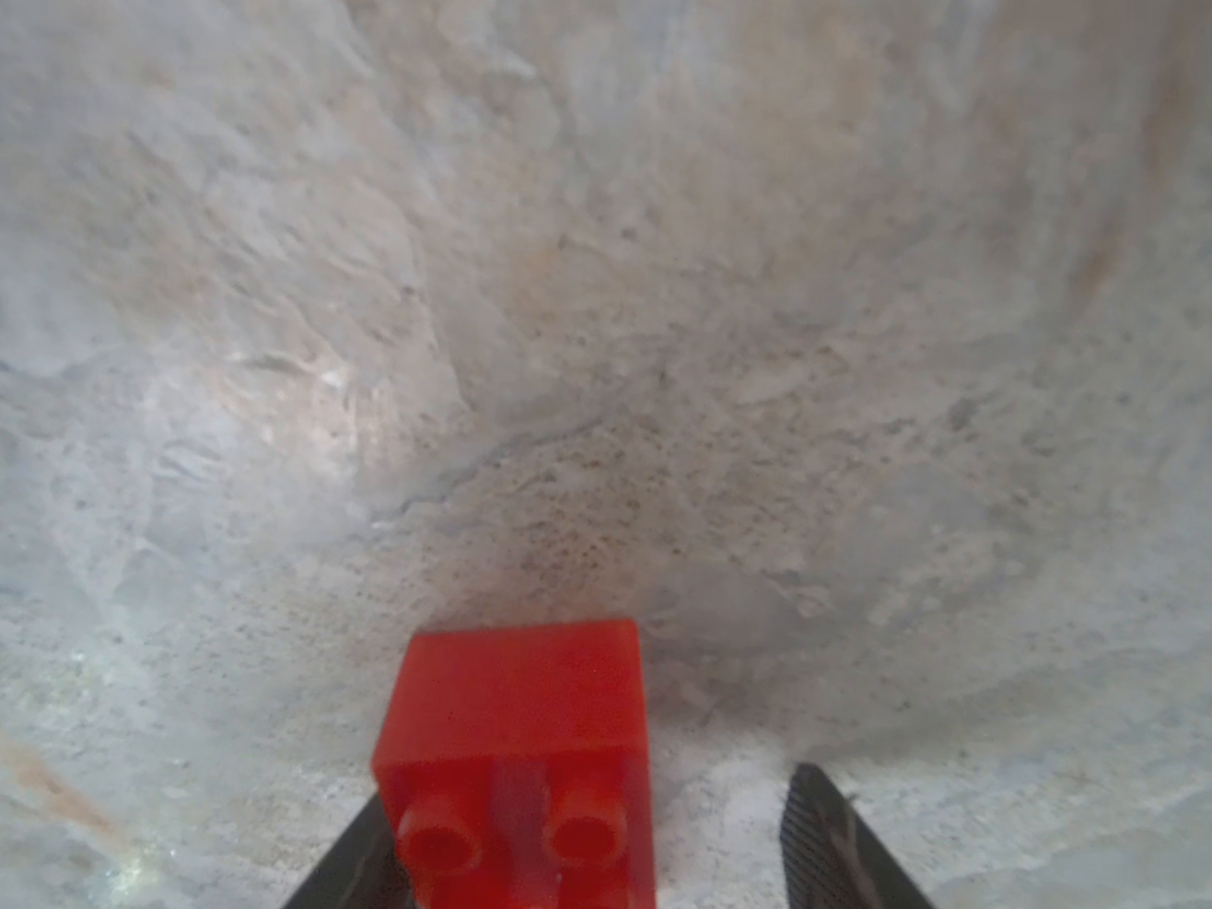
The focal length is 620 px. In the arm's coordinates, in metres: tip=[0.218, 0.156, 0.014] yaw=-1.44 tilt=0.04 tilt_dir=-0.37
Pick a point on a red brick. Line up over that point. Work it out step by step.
Red brick: pixel (520, 773)
Spot straight below the gripper: (609, 790)
Error right in the picture ≈ -0.011 m
Error up in the picture ≈ 0.022 m
Picture right, in the arm's axes = (cos(yaw), sin(yaw)) = (cos(-1.44), sin(-1.44)) = (0.130, -0.991)
Picture up, in the arm's axes = (-sin(yaw), cos(yaw)) = (0.991, 0.130)
Move = error right · picture right + error up · picture up = -0.011 · (0.130, -0.991) + 0.022 · (0.991, 0.130) = (0.020, 0.014) m
Goal = tip + move = (0.218, 0.156) + (0.020, 0.014) = (0.238, 0.170) m
Length of the move = √(0.020² + 0.014²) = 0.024 m
Lined up before moving (within 0.02 m)? 0.024 ≥ 0.02, so no
